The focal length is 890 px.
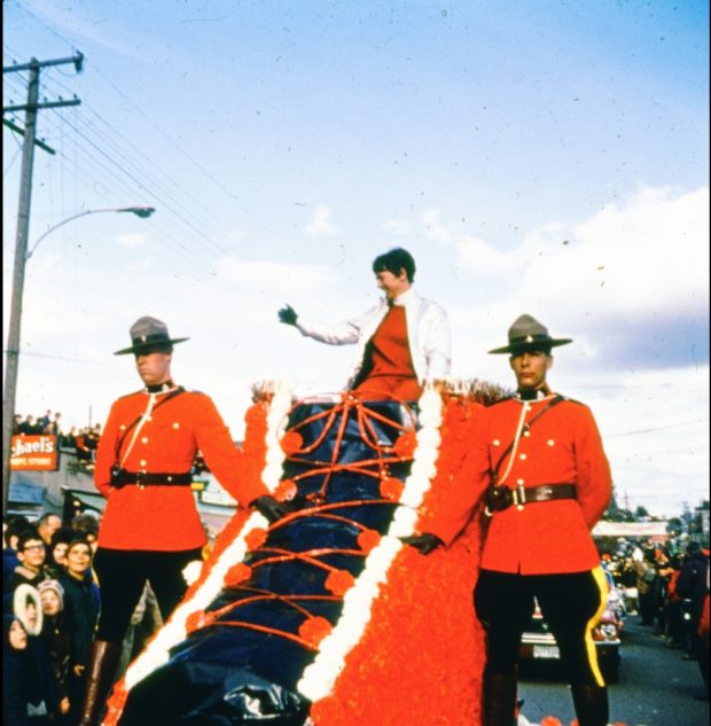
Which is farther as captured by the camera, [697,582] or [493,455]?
[697,582]

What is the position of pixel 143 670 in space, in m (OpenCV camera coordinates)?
(-0.73, 1.06, 3.08)

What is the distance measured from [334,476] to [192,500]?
2.79ft

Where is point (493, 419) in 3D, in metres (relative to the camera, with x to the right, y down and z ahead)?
(0.67, 0.27, 4.31)

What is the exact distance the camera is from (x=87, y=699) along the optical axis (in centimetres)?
387

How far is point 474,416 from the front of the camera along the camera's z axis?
13.9 ft

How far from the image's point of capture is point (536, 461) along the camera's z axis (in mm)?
4090

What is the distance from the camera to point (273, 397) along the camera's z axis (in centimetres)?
448

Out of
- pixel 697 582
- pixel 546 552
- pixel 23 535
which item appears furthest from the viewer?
pixel 697 582

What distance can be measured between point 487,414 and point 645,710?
225 inches

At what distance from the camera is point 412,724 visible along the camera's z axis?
3.21 m

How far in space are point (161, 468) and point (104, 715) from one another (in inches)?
55.4

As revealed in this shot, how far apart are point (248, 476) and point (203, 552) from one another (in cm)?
64

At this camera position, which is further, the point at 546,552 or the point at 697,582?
the point at 697,582

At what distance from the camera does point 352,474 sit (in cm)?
404

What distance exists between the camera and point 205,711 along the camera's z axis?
2.72 m

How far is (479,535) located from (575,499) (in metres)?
0.48

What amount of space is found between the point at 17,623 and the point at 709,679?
176 inches

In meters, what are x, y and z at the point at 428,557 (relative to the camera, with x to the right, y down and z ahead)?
(0.31, 0.82, 3.74)

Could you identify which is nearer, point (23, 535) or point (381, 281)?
point (381, 281)

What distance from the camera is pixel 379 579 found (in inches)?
135

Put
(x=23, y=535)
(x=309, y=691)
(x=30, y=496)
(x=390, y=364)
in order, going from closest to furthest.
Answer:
(x=309, y=691) → (x=390, y=364) → (x=23, y=535) → (x=30, y=496)

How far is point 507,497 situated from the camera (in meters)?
4.09
